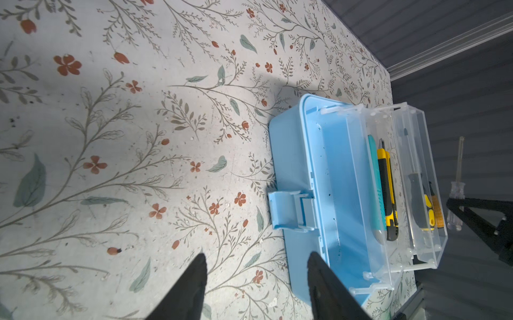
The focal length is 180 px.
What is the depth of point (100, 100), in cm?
15.8
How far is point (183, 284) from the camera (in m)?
0.07
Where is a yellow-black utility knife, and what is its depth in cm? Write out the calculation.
Position in the image: (385, 194)
Endpoints: (382, 140), (393, 240)
Apparent size = sqrt((393 - 382)**2 + (240 - 140)**2) = 101 px
Actual size ~ 15.8 cm
Depth = focal length * actual size / apparent size = 180 * 15.8 / 101 = 28.2 cm
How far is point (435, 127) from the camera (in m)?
0.62
